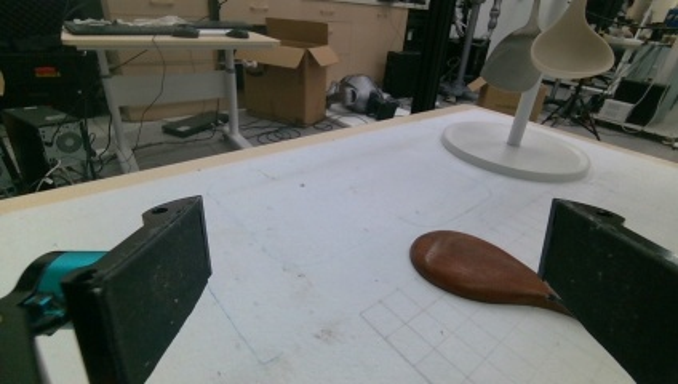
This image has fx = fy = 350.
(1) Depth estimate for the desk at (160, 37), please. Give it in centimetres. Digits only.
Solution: 133.1
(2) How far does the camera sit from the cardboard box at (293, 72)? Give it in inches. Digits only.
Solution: 88.1
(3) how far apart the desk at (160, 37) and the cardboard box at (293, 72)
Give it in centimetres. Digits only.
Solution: 100.4
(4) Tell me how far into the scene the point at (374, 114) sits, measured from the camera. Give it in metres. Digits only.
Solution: 2.608
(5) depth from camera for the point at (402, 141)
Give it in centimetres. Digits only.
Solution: 53.3
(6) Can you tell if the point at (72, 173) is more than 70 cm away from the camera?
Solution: Yes.
